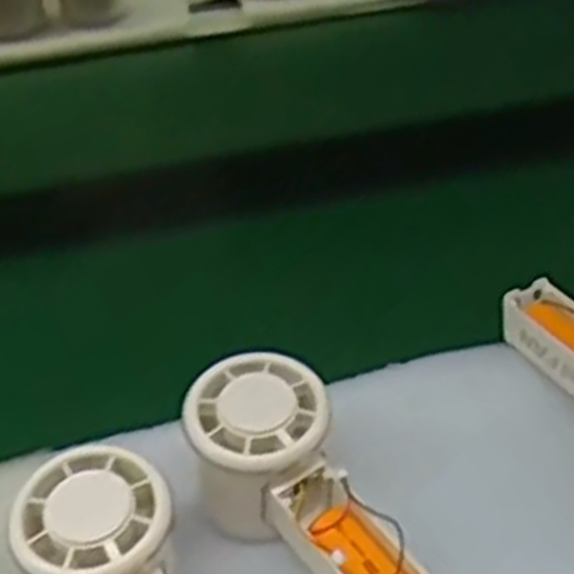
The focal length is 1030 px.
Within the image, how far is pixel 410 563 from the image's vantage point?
386 mm

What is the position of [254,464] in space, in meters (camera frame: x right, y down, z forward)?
(-0.012, 0.069, 0.404)

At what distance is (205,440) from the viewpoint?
405 mm

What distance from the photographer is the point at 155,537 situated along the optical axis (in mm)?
382

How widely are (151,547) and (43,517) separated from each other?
0.040 meters

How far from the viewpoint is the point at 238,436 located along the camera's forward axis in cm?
41.0

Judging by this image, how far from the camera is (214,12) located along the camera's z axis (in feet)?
2.658

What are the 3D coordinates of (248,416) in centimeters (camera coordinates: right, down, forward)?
(-1.5, 5.1, 41.4)

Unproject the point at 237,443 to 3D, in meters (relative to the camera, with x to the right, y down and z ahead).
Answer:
(-0.019, 0.061, 0.412)

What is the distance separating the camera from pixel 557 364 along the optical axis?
1.538ft

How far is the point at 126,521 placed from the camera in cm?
38.4

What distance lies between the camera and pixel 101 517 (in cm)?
38.3

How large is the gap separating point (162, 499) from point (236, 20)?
0.507 meters

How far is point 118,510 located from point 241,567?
6.7 cm

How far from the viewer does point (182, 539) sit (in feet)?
1.439

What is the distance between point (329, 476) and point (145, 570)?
80 mm
